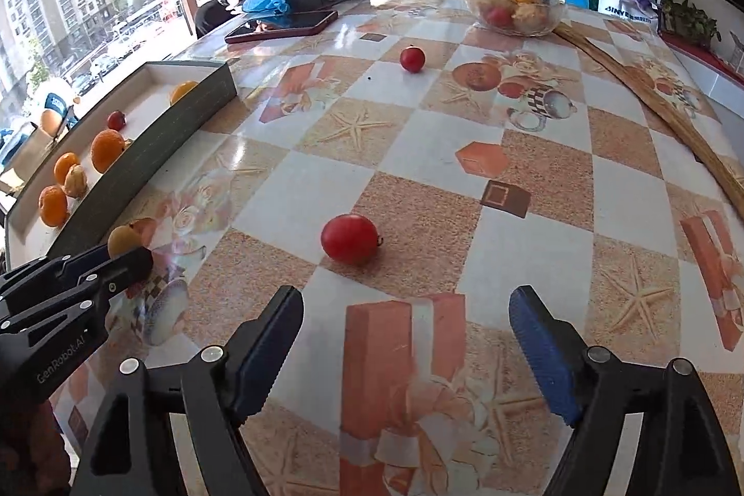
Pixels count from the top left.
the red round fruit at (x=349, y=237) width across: 25 millimeters
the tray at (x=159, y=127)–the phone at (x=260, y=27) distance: 260 millimeters
